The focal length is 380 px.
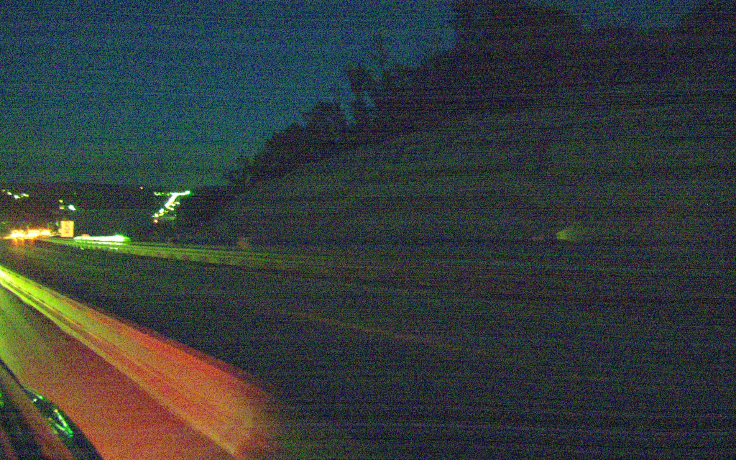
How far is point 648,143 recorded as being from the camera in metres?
40.2

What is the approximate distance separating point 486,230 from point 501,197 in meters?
4.52

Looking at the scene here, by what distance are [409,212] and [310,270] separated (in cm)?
4539

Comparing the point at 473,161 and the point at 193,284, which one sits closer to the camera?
the point at 193,284

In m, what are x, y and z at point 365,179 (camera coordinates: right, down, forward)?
(0.45, -8.22, 65.42)

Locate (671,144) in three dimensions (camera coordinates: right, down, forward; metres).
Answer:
(31.43, -8.29, 38.93)

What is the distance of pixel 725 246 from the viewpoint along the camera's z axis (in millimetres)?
35343

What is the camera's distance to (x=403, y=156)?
201ft

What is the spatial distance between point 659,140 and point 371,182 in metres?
38.4

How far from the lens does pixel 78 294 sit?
978 cm

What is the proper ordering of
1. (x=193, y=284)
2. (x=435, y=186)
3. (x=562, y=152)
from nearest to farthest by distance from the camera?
(x=193, y=284), (x=562, y=152), (x=435, y=186)

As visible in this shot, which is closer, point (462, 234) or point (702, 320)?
point (702, 320)

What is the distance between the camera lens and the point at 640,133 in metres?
41.5

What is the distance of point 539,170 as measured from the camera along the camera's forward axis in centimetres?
4676

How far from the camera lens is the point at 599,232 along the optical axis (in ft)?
137

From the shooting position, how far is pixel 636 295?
763 centimetres

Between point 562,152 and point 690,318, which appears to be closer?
point 690,318

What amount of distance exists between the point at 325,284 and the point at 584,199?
4158cm

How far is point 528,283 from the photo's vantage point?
29.6 feet

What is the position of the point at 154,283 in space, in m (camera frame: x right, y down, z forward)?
(-6.50, 1.66, 11.93)

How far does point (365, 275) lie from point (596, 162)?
1621 inches

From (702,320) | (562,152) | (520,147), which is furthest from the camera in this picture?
(520,147)

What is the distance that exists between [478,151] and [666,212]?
22.4 metres
